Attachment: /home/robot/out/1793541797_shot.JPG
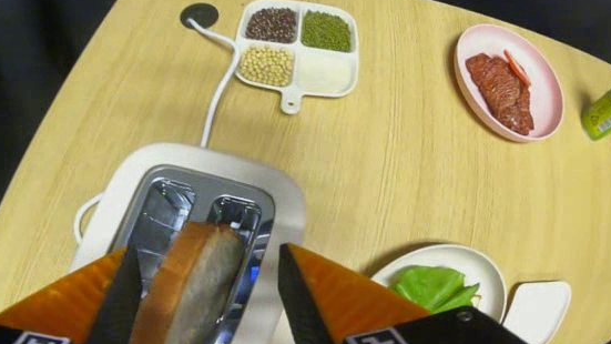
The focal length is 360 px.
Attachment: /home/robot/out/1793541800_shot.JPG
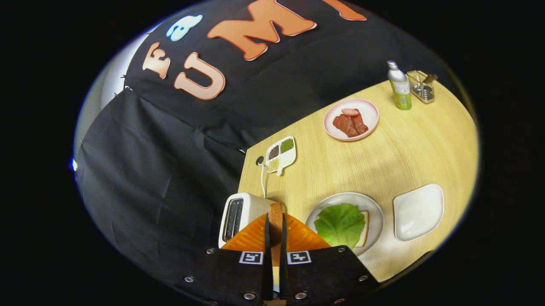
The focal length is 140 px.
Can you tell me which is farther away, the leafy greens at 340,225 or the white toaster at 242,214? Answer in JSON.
{"result": "white toaster"}
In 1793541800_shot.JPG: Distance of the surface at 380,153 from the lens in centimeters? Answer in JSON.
{"result_cm": 30}
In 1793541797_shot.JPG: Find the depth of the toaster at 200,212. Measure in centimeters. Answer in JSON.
{"result_cm": 21}
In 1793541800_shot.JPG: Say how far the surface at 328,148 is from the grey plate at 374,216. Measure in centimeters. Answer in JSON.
{"result_cm": 29}
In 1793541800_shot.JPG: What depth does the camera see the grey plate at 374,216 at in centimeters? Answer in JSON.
{"result_cm": 22}
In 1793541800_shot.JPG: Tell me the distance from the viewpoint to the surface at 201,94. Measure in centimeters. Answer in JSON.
{"result_cm": 64}
